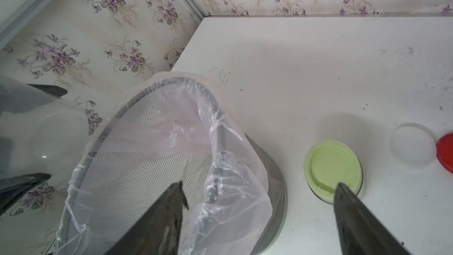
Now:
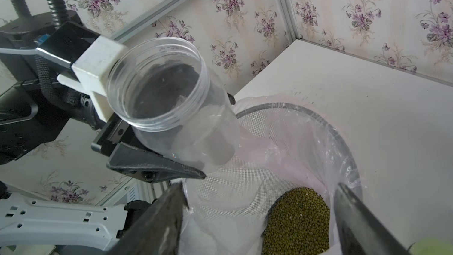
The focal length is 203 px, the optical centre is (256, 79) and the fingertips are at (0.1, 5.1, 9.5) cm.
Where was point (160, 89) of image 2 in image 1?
out of view
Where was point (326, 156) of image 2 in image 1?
[200, 113]
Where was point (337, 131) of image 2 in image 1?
[205, 86]
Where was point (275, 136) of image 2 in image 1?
[174, 116]
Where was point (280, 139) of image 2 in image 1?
[181, 118]
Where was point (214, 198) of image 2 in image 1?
[125, 203]
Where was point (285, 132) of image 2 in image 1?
[178, 108]
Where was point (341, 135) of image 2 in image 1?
[209, 88]
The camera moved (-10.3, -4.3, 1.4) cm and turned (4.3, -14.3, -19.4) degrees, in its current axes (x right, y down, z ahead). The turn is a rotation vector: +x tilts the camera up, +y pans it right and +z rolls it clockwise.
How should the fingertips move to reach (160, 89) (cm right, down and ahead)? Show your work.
In image 1: out of view, so can't triangulate
Depth by eye ≈ 15.8 cm
Right of the camera = (x − centre x) × depth / focal length = (160 − 256) × 15.8 / 203 = -7.5 cm
Down from the camera = (y − centre y) × depth / focal length = (89 − 79) × 15.8 / 203 = 0.8 cm
Offset = (right, down, depth) − fingertips = (-7.5, 0.8, 15.8) − (0.1, 5.1, 9.5) = (-7.6, -4.3, 6.3) cm
Between the fingers? no
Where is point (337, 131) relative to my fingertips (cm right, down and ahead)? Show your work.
In image 1: (205, 86)
Lens distortion: small
With the camera's turn undone = (205, 86) rotated by (-4.3, 14.3, 19.4) degrees = (254, 92)
Shift in x = 254 − 337 = -83 px
Pixels from centre = 254 − 256 = -2 px
Depth = (focal length × move right − pixels from centre × move ahead) / shift = (203 × (-10.3) − (-2) × 1.4) / (-83) = (-2090.9 − (-2.8)) / (-83) = -2088.1 / (-83) = 25.2 cm
Right of the camera ≈ 10.1 cm
Down from the camera ≈ 6.1 cm
Offset = (right, down, depth) − fingertips = (10.1, 6.1, 25.2) − (0.1, 5.1, 9.5) = (10.0, 1.0, 15.7) cm
Between the fingers? no
